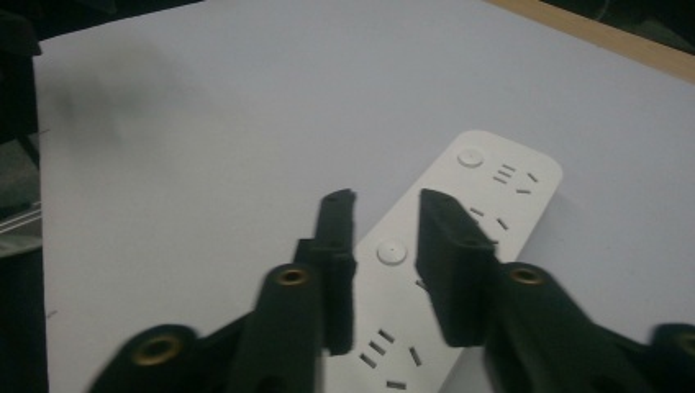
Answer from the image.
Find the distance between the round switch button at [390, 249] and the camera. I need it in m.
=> 0.178
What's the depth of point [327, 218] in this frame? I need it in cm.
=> 9.0
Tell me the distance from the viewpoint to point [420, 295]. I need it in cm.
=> 16.2
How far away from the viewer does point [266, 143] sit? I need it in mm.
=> 289
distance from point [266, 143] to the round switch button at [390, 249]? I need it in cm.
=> 15.7
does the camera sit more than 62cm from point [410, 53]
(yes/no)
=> no
